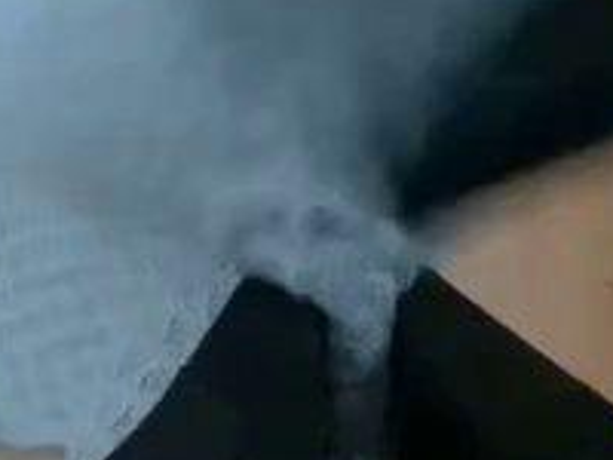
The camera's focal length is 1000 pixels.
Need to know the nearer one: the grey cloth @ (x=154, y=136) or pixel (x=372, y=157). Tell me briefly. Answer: Pixel (x=372, y=157) is closer to the camera.
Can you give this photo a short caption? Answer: Grey fabric between dark gripper fingers
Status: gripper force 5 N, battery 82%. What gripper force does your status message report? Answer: The reported gripper force is 5 N.
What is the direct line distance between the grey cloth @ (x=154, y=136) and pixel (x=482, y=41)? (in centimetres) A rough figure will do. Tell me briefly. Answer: Close to 4 centimetres.
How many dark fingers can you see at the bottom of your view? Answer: I can see two dark fingers.
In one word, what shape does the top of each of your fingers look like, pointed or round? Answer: Pointed
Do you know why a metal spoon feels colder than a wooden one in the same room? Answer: Metal conducts heat away from the hand faster than wood does.
